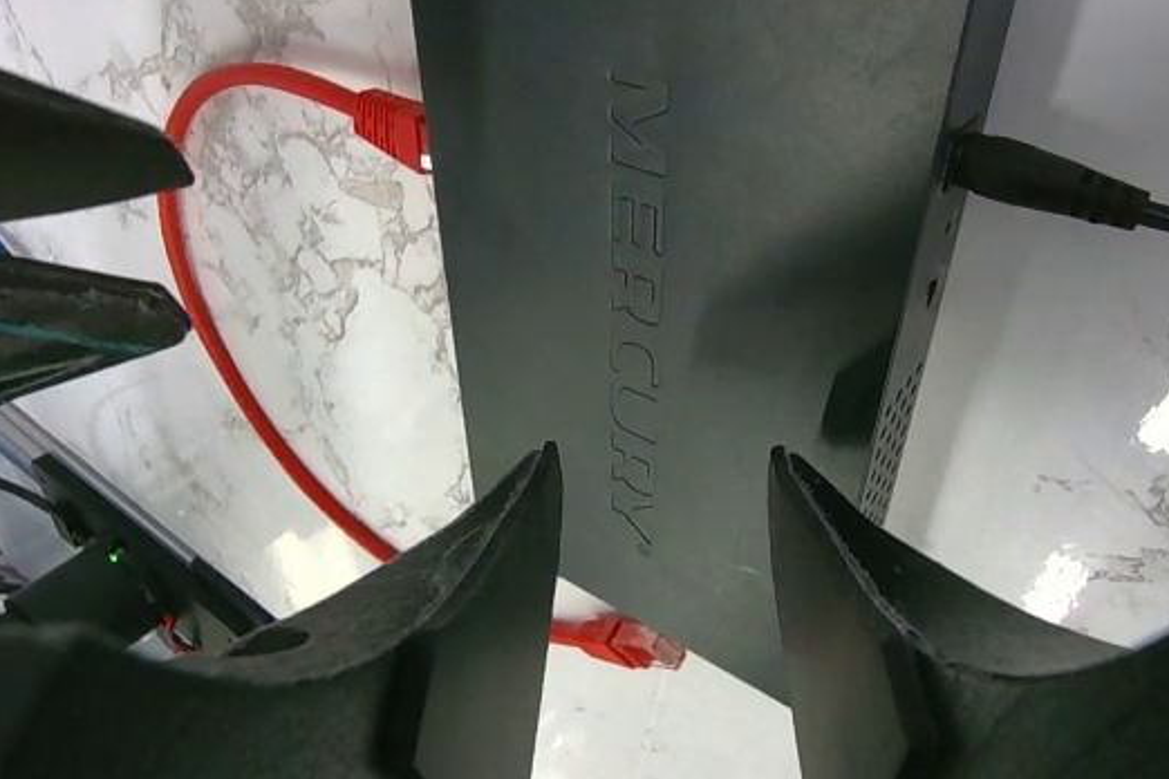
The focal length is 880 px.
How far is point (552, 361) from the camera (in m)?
0.18
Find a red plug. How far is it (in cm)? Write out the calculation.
Pixel: (390, 119)
Endpoints: (388, 153), (405, 98)
Span in the image = sqrt((405 - 388)^2 + (153 - 98)^2) = 58 px
Physical span ≈ 1.3 cm
Depth = focal length * physical span / span in the image = 880 * 1.3 / 58 = 19.7 cm
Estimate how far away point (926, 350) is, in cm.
15.9
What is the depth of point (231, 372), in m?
0.33
